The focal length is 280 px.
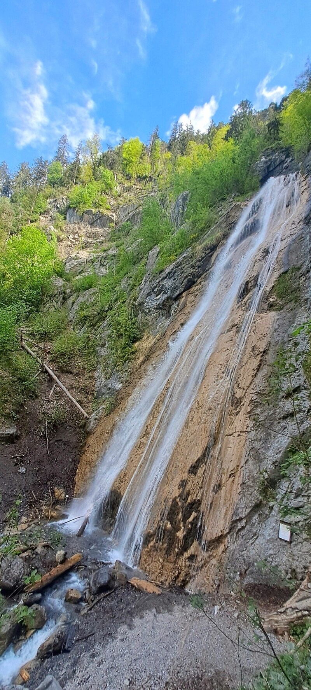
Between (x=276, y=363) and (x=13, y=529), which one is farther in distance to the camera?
(x=13, y=529)

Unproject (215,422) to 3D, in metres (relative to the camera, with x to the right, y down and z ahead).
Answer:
(1.20, 1.55, 5.52)

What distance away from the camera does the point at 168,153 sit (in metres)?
42.1

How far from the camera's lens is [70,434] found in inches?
369

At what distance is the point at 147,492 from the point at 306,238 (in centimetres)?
701

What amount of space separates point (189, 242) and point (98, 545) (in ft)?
38.6

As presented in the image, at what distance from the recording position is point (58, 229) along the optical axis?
3016 cm

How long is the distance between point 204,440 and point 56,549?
142 inches

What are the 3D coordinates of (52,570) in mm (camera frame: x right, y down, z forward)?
(-1771, 3859, 4754)

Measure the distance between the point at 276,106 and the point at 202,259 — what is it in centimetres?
1797

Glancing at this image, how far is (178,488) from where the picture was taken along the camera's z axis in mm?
5277

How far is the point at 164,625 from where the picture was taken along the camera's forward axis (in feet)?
11.6

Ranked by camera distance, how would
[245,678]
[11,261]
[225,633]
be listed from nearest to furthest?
[245,678] < [225,633] < [11,261]

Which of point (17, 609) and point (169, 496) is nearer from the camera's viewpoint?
point (17, 609)

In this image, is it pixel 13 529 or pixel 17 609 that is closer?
pixel 17 609

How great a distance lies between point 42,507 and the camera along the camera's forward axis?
7.24m

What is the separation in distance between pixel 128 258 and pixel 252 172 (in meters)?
7.98

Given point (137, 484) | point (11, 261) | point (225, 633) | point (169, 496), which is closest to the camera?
point (225, 633)

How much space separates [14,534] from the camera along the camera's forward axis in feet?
19.0

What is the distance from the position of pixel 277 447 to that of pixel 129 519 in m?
3.59

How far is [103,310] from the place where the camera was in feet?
47.1

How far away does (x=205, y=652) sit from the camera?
9.96 feet

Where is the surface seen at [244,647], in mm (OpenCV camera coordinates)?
(834, 2838, 2602)
